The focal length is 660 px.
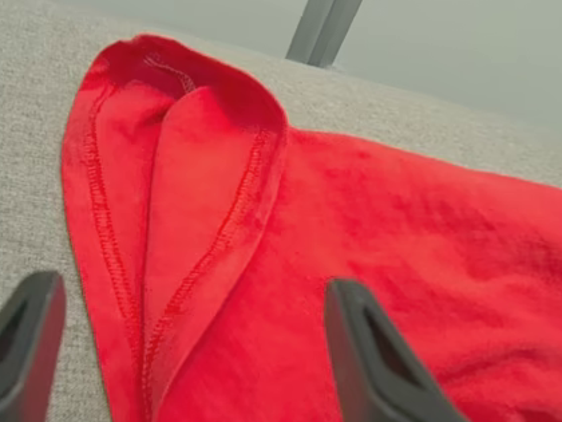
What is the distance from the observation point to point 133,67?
30.9 centimetres

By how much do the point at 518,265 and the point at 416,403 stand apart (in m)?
0.196

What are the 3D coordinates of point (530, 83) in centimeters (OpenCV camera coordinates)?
(31.3, -16.0, 90.6)

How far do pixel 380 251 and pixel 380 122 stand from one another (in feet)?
0.563

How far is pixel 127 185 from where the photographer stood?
25.4 cm

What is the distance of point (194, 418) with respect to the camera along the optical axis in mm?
191

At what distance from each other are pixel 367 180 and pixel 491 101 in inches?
27.17

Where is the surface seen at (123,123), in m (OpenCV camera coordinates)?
(-0.068, -0.037, 0.277)

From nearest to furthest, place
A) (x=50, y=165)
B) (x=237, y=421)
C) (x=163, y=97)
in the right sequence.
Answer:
(x=237, y=421) → (x=50, y=165) → (x=163, y=97)

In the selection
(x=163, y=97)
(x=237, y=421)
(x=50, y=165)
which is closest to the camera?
(x=237, y=421)

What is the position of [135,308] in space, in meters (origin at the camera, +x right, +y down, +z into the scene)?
(-0.049, 0.033, 0.213)

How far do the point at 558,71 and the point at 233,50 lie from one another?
0.597 meters

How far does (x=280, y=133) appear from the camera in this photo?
0.896 ft

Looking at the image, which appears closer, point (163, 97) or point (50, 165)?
point (50, 165)

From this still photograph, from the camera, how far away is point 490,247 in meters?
0.262

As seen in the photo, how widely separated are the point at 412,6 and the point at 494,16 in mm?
105

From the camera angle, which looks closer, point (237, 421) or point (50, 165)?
point (237, 421)

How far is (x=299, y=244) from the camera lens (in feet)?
0.833

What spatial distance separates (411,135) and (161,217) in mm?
213

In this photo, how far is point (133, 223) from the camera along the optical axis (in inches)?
9.52

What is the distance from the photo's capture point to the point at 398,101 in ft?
1.543

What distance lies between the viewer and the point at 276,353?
22.0 centimetres

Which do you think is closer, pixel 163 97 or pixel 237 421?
pixel 237 421
